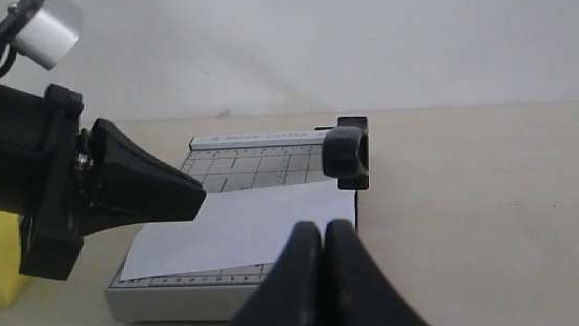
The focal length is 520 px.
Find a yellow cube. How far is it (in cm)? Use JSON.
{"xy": [7, 282], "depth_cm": 42.7}
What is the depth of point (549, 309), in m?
0.37
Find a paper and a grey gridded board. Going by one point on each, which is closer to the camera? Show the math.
Paper: at (241, 227), depth ≈ 42.7 cm
Grey gridded board: at (248, 161), depth ≈ 52.9 cm
Comparison: 42.7 < 52.9
Answer: paper
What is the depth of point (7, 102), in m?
0.28
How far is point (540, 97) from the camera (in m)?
0.67
